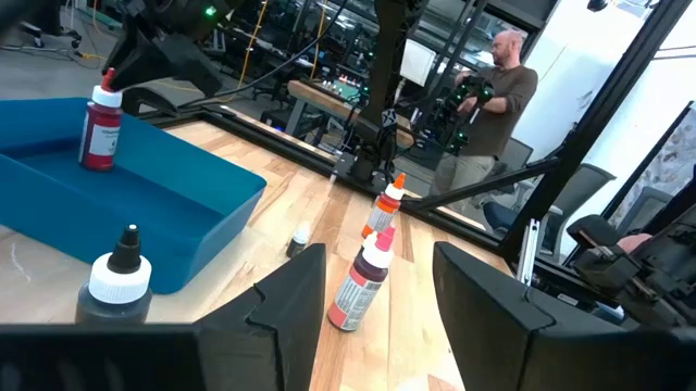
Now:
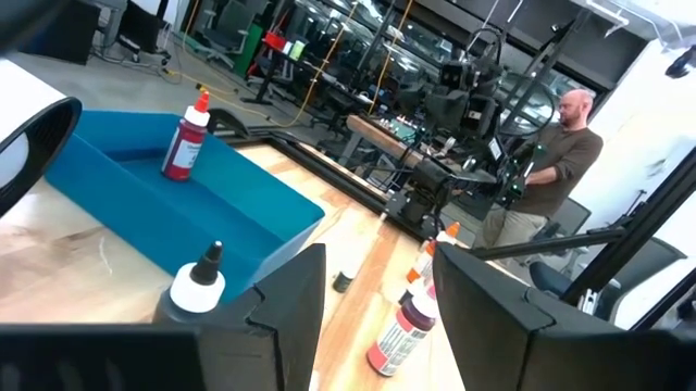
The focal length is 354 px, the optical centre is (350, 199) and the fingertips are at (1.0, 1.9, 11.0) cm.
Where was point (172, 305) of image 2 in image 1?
[93, 301]
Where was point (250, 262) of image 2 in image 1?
[188, 243]
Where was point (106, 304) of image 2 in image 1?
[27, 314]
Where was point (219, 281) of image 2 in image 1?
[143, 267]
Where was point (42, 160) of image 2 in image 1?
out of view
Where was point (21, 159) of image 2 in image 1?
out of view
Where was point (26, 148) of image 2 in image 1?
out of view
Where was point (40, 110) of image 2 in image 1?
out of view
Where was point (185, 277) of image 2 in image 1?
[102, 269]
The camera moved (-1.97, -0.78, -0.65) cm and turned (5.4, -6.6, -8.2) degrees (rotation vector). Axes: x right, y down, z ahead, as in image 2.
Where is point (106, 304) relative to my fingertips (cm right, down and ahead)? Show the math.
In image 1: (27, 314)
Lens distortion: small
With the camera's turn undone = (27, 314) rotated by (-5.4, 6.6, 8.2) degrees = (73, 297)
Shift in x = 73 - 106 = -33 px
Pixels from centre = 73 - 350 = -277 px
Depth = (focal length * move right - pixels from centre * move ahead) / shift = (354 * (-1.97) - (-277) * (-0.65)) / (-33) = (-697.38 - 180.05) / (-33) = -877.43 / (-33) = 26.6 cm
Right of the camera ≈ -18.6 cm
Down from the camera ≈ 8.0 cm
From the fingertips = (right, down, depth) - fingertips = (-18.6, 8.0, 26.6) - (1.0, 1.9, 11.0) = (-19.6, 6.1, 15.6) cm
Is that point where the fingertips would close? no
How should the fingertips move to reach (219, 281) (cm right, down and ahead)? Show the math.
In image 1: (143, 267)
Lens distortion: small
With the camera's turn undone = (143, 267) rotated by (-5.4, 6.6, 8.2) degrees = (182, 271)
Shift in x = 182 - 219 = -37 px
Pixels from centre = 182 - 350 = -168 px
Depth = (focal length * move right - pixels from centre * move ahead) / shift = (354 * (-1.97) - (-168) * (-0.65)) / (-37) = (-697.38 - 109.2) / (-37) = -806.58 / (-37) = 21.8 cm
Right of the camera = (x - centre x) * depth / focal length = (219 - 350) * 21.8 / 354 = -8.1 cm
Down from the camera = (y - centre y) * depth / focal length = (281 - 199) * 21.8 / 354 = 5.0 cm
From the fingertips = (right, down, depth) - fingertips = (-8.1, 5.0, 21.8) - (1.0, 1.9, 11.0) = (-9.1, 3.1, 10.8) cm
Is that point where the fingertips would close? no
